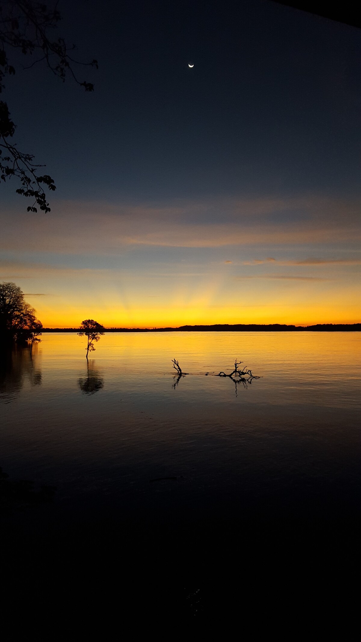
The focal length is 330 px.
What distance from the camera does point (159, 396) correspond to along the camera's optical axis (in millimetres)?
40312

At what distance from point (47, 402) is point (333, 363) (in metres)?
65.1

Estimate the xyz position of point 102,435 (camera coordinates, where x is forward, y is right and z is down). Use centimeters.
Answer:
(2470, -585, 858)

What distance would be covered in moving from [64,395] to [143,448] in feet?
75.4

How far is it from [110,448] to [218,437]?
7.75m

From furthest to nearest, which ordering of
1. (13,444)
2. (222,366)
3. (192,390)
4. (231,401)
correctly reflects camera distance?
(222,366), (192,390), (231,401), (13,444)

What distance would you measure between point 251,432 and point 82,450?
12637mm

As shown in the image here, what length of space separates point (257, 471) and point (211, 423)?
10.7 metres

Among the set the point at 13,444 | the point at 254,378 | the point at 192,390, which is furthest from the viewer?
the point at 254,378

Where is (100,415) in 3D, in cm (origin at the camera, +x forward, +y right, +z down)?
(3088, -754, 885)

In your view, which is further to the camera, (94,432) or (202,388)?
(202,388)

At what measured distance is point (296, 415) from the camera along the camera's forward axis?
3117cm

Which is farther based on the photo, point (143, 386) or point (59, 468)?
point (143, 386)

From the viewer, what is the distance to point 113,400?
37.9 m

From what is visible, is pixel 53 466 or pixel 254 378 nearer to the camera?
pixel 53 466

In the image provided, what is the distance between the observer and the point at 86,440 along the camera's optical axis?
23.4 m

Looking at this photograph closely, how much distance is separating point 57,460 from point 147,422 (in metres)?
10.2

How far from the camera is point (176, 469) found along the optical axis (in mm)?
17797

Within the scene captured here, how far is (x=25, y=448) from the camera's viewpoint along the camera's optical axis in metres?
21.4

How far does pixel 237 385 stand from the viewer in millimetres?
49094

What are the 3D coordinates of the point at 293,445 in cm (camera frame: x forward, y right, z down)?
(2231, 767, 844)

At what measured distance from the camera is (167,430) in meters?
25.9

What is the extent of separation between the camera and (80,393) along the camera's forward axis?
138 ft
